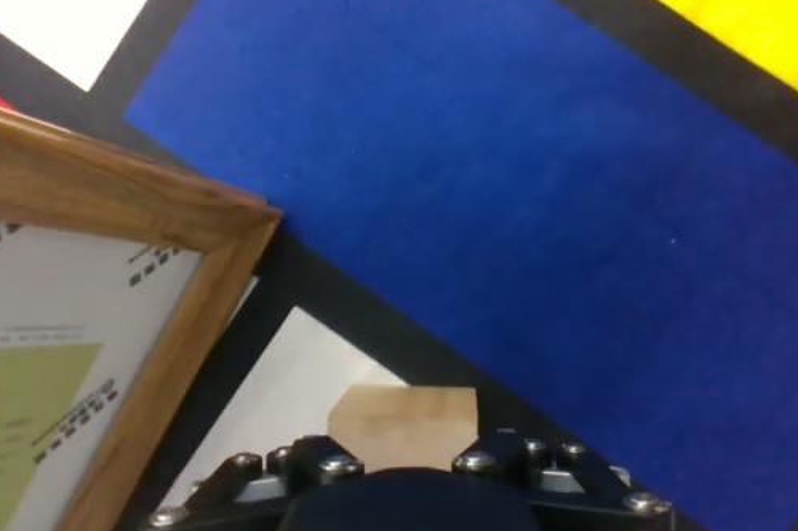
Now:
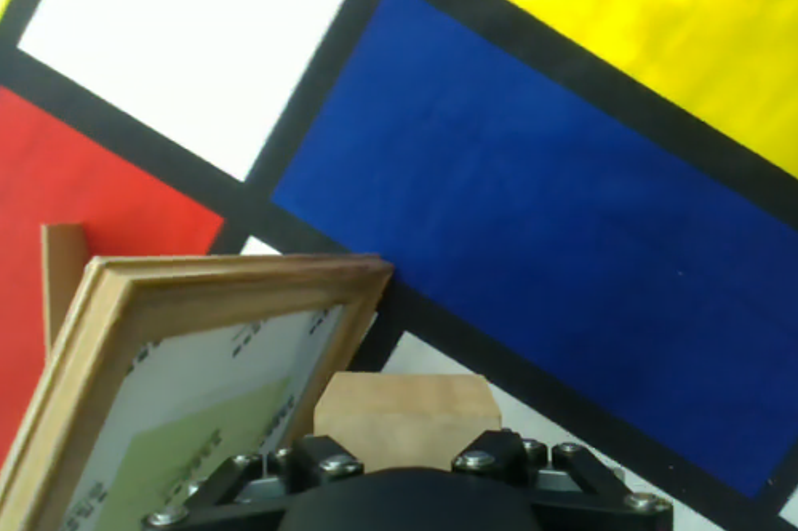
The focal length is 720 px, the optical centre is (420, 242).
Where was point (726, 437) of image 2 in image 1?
[733, 480]
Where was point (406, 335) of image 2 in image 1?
[296, 312]
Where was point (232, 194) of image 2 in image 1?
[75, 106]
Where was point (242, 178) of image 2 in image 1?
[87, 87]
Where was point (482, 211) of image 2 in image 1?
[407, 145]
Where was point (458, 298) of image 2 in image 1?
[369, 263]
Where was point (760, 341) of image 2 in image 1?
[784, 345]
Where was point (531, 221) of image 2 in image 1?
[474, 162]
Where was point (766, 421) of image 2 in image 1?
[790, 460]
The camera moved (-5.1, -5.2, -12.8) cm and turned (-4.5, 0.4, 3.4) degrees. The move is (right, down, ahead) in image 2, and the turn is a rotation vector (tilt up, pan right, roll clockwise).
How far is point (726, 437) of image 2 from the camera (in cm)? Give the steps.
Match in image 1: (733, 480)
Lens distortion: small
Corrected for the turn = (733, 480) rotated by (4.5, -0.4, -3.4) degrees = (732, 400)
Parallax in y = 400 - 437 = -37 px
Pixels from centre = 400 - 242 = 158 px
Depth = (focal length · move down - pixels from centre · move ahead) / parallax = (720 · (-5.2) - 158 · (-12.8)) / (-37) = (-3744 - (-2022.4)) / (-37) = -1721.6 / (-37) = 46.5 cm
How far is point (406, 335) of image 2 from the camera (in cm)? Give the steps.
Match in image 1: (296, 312)
Lens distortion: small
Corrected for the turn = (296, 312) rotated by (4.5, -0.4, -3.4) degrees = (294, 263)
Parallax in x = 294 - 406 = -112 px
Pixels from centre = 294 - 420 = -126 px
Depth = (focal length · move right - pixels from centre · move ahead) / parallax = (720 · (-5.1) - (-126) · (-12.8)) / (-112) = (-3672 - 1612.8) / (-112) = -5284.8 / (-112) = 47.2 cm
